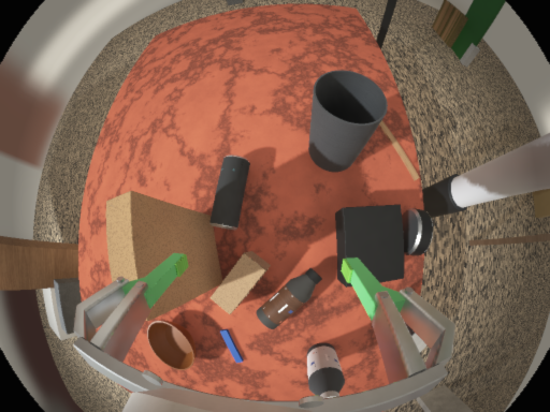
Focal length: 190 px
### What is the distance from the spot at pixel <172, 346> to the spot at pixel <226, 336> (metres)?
0.161m

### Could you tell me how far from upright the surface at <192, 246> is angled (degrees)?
0°

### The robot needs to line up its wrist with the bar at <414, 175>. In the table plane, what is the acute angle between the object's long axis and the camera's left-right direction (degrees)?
64°

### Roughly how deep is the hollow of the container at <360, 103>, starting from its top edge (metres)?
0.164m

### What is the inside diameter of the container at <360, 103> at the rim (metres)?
0.097m

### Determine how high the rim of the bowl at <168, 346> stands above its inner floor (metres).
0.042m

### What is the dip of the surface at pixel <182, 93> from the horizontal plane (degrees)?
0°

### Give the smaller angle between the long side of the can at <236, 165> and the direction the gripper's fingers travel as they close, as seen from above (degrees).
82°

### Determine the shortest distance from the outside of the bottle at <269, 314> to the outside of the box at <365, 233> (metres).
0.032m

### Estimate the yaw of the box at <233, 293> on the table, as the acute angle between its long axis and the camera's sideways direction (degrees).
53°

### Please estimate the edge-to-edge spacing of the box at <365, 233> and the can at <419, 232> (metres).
0.015m

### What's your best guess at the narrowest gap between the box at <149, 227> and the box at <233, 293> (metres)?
0.007m

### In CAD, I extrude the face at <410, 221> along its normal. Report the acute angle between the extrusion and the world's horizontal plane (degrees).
0°

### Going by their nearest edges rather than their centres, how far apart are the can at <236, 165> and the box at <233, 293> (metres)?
0.046m

